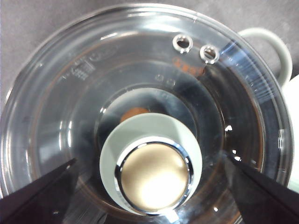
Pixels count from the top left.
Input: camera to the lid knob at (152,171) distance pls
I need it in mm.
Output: 120
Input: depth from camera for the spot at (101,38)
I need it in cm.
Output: 17.4
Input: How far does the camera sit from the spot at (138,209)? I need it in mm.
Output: 121
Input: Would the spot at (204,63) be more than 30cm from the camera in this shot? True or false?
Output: False.
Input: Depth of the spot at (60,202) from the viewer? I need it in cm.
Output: 10.1
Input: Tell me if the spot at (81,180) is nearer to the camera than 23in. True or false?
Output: True.
